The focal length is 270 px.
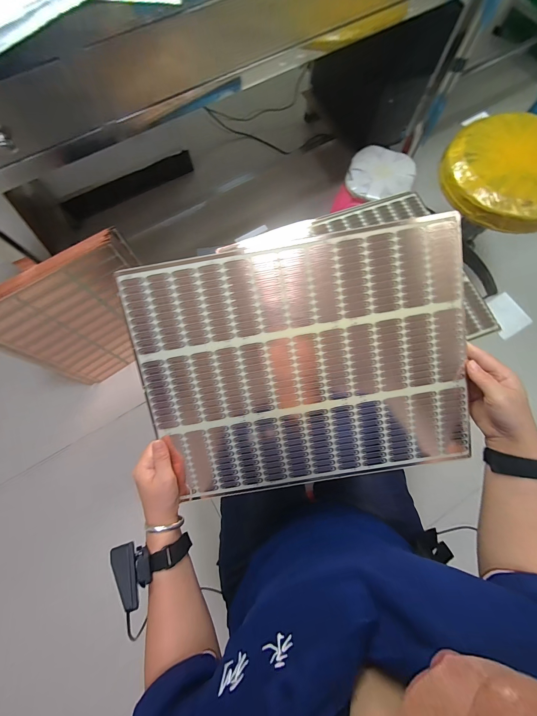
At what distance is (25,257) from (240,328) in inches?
20.16

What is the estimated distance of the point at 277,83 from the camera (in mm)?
1130

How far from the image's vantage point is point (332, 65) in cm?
92.7

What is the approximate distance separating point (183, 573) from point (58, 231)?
119.8 cm

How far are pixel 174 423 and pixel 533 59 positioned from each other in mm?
2154

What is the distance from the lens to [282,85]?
1137 millimetres

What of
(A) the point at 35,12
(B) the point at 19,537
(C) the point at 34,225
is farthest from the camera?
(B) the point at 19,537

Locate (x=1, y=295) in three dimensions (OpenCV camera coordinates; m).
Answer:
(-0.537, -0.126, 0.544)

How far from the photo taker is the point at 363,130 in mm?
991

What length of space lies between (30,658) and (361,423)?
1597mm

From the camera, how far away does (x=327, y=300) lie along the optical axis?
361mm

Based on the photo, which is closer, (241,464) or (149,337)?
(149,337)

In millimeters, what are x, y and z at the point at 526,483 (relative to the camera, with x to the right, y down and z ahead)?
(326, 158, 341)

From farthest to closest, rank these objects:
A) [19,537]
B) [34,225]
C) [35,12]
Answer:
[19,537] > [34,225] > [35,12]

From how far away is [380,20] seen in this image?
2.297ft

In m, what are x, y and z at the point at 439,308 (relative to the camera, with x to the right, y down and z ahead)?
(0.230, -0.067, 0.364)

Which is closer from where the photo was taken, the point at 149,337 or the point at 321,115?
the point at 149,337

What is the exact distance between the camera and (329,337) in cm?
37.1

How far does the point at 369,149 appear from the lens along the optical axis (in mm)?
905

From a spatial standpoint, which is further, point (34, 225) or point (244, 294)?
point (34, 225)

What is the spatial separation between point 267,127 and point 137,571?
5.404 feet

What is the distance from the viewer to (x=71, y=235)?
3.407ft

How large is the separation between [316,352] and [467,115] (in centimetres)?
220.6
